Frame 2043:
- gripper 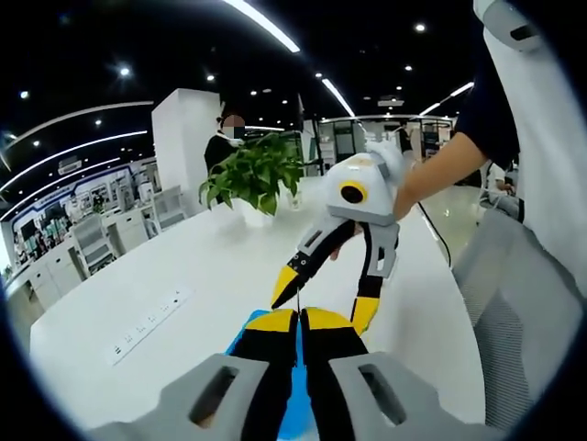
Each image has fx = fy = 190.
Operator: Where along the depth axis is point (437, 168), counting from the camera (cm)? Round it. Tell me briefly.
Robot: The distance between the lens and point (437, 168) is 22 centimetres.
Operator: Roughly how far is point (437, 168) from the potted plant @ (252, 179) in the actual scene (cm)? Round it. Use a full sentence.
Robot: A straight line from point (437, 168) to the potted plant @ (252, 179) would be 54 centimetres long.
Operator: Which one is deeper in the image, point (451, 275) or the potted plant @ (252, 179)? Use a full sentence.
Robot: Of the potted plant @ (252, 179) and point (451, 275), the more distant from the viewpoint is the potted plant @ (252, 179).
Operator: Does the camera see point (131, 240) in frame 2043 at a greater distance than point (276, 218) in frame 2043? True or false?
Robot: True.
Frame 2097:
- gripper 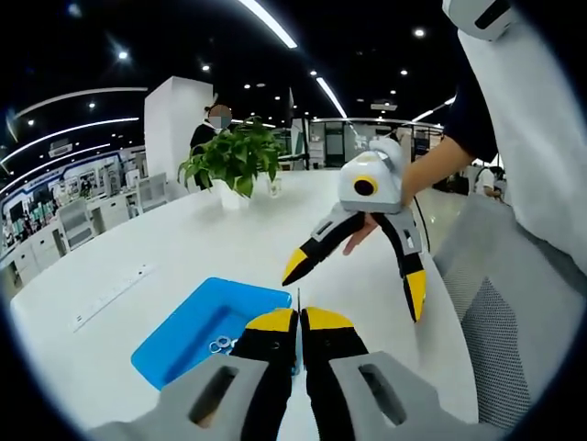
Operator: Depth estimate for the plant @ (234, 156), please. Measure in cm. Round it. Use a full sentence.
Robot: The distance from the camera to the plant @ (234, 156) is 58 centimetres.
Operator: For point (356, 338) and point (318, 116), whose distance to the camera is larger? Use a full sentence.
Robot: Of point (356, 338) and point (318, 116), the more remote from the camera is point (318, 116).
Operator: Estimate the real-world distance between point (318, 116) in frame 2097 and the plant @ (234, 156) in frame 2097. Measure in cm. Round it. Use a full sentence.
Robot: Point (318, 116) in frame 2097 and the plant @ (234, 156) in frame 2097 are 559 centimetres apart.
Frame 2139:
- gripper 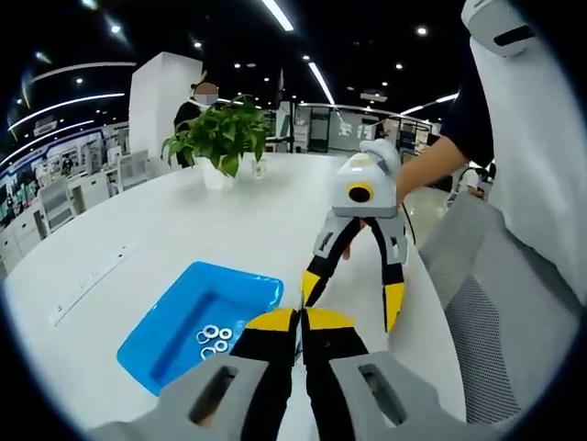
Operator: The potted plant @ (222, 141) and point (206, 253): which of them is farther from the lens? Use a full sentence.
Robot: For the potted plant @ (222, 141) versus point (206, 253), the deeper object is the potted plant @ (222, 141).
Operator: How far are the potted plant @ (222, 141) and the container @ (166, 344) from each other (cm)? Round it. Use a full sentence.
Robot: The 3D distance between the potted plant @ (222, 141) and the container @ (166, 344) comes to 56 centimetres.
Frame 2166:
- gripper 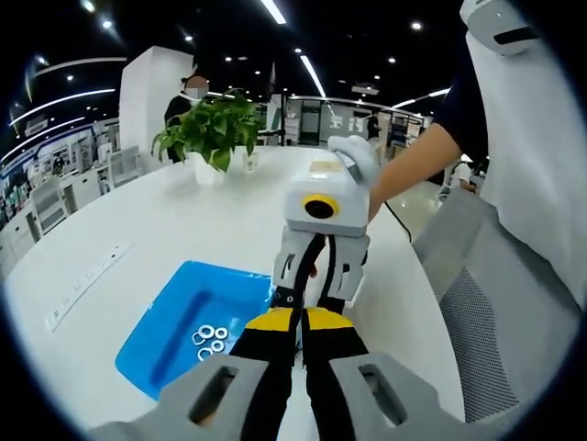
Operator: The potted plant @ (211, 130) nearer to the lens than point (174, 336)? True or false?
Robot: False.
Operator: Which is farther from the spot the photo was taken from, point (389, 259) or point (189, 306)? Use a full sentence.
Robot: Out of point (389, 259) and point (189, 306), the one further from the camera is point (389, 259).
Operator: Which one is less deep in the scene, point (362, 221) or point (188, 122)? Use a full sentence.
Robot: Of point (362, 221) and point (188, 122), the camera is closer to point (362, 221).
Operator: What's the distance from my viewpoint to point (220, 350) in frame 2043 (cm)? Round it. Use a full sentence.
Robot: From the lens, point (220, 350) in frame 2043 is about 24 centimetres away.
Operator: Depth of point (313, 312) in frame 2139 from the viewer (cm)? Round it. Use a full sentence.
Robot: The photo places point (313, 312) in frame 2139 at a depth of 10 centimetres.
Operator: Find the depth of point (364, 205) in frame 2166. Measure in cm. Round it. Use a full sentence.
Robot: Point (364, 205) in frame 2166 lies at roughly 15 centimetres from the camera.
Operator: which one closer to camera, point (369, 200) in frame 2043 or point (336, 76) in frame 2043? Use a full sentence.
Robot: Between point (369, 200) in frame 2043 and point (336, 76) in frame 2043, the one closer to the camera is point (369, 200) in frame 2043.
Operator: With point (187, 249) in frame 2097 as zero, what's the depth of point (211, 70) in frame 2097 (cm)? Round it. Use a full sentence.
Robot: With point (187, 249) in frame 2097 set to zero depth, point (211, 70) in frame 2097 sits at 209 centimetres.
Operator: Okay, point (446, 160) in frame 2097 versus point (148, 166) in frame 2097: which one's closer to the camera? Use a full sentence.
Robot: Between point (446, 160) in frame 2097 and point (148, 166) in frame 2097, the one closer to the camera is point (446, 160) in frame 2097.
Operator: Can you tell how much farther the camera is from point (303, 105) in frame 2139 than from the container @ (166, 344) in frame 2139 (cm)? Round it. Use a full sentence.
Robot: Taking the container @ (166, 344) in frame 2139 as the reference, point (303, 105) in frame 2139 is farther away by 482 centimetres.
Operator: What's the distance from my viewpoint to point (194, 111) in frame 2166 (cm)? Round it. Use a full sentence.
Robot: The distance between the lens and point (194, 111) in frame 2166 is 53 centimetres.
